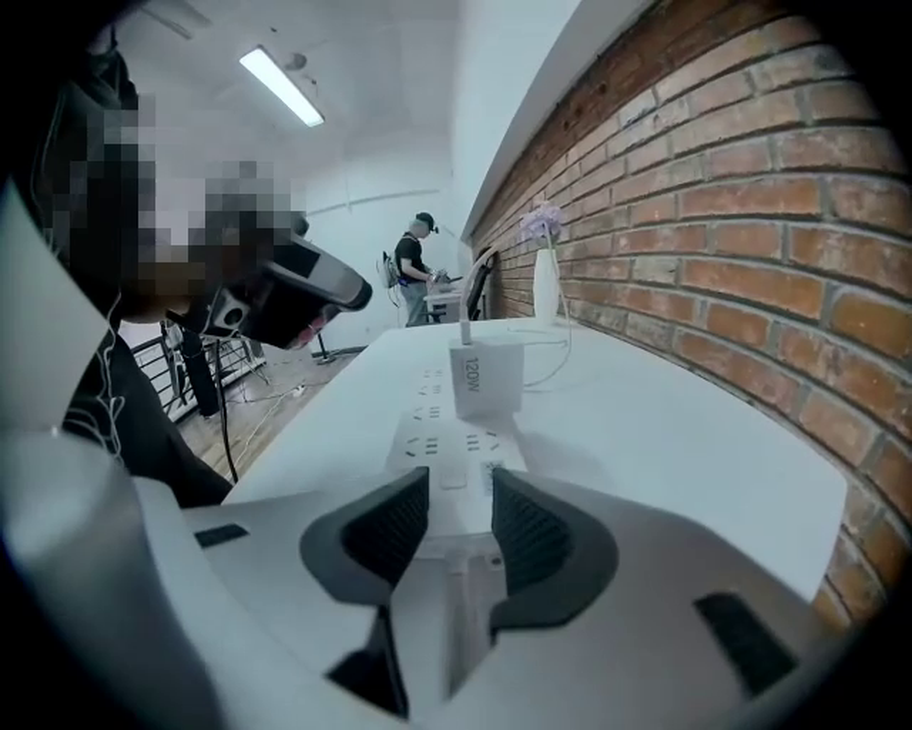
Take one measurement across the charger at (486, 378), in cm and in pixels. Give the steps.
Physical span ≈ 5.5 cm
Endpoints: (453, 381), (522, 375)
Span in pixels = sqrt((522 - 453)^2 + (381 - 375)^2) = 69 px
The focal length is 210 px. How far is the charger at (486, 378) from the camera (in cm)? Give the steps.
Distance from the camera = focal length * physical span / span in pixels = 210 * 5.5 / 69 = 16.7 cm
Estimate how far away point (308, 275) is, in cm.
12.1
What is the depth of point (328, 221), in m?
2.332
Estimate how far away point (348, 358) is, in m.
2.745
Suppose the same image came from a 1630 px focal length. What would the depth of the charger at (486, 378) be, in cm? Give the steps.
Distance from the camera = focal length * physical span / span in pixels = 1630 * 5.5 / 69 = 129.9 cm
